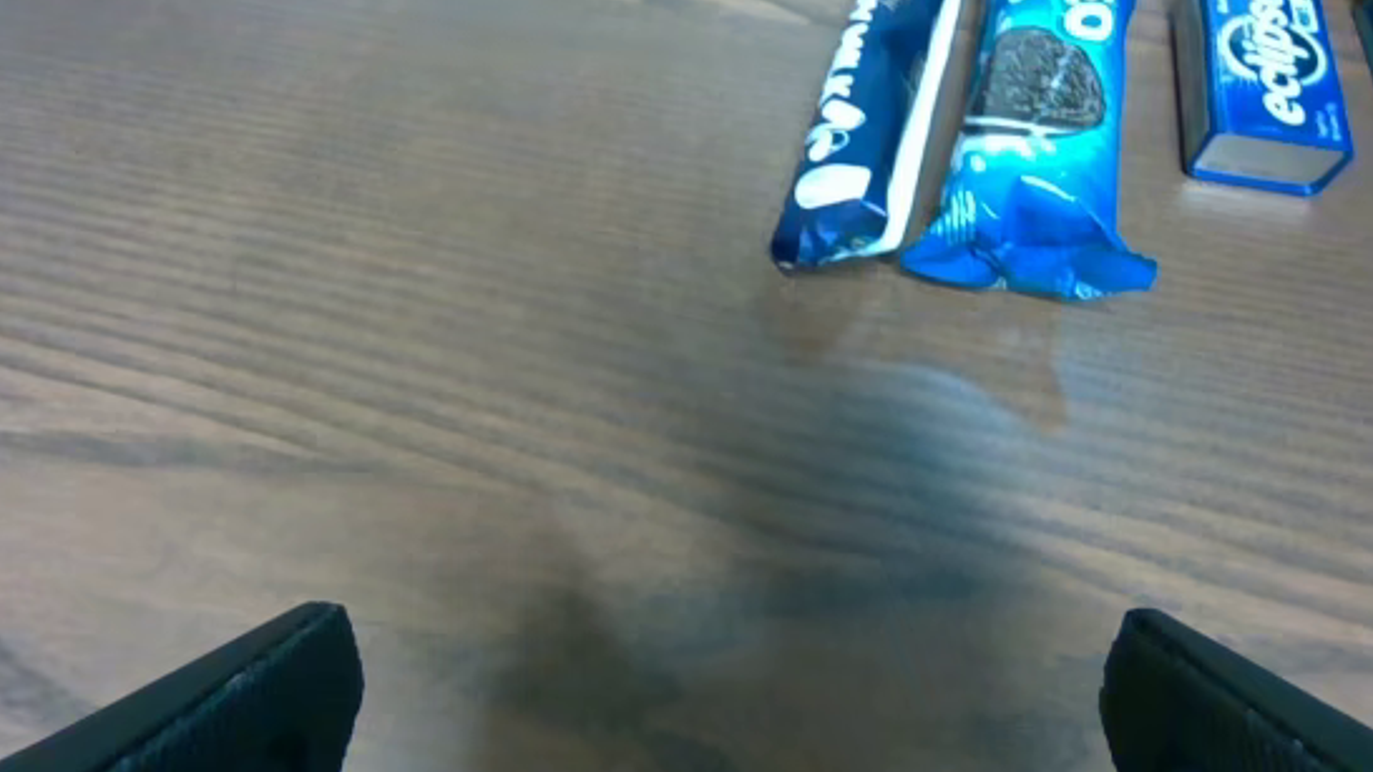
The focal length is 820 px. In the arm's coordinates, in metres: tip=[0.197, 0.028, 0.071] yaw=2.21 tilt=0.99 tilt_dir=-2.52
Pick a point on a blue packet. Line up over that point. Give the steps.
Blue packet: pixel (851, 202)
Spot straight below the gripper: (709, 736)
Error right in the picture ≈ 0.034 m
Error up in the picture ≈ 0.122 m
Picture right, in the arm's axes = (cos(yaw), sin(yaw)) = (cos(2.21), sin(2.21)) = (-0.597, 0.803)
Picture up, in the arm's axes = (-sin(yaw), cos(yaw)) = (-0.803, -0.597)
Move = error right × picture right + error up × picture up = 0.034 × (-0.597, 0.803) + 0.122 × (-0.803, -0.597) = (-0.118, -0.046) m
Goal = tip + move = (0.197, 0.028) + (-0.118, -0.046) = (0.079, -0.018) m
Distance to move = √((-0.118)² + (-0.046)²) = 0.127 m
Already lined up (within 0.02 m)? 0.127 ≥ 0.02, so no
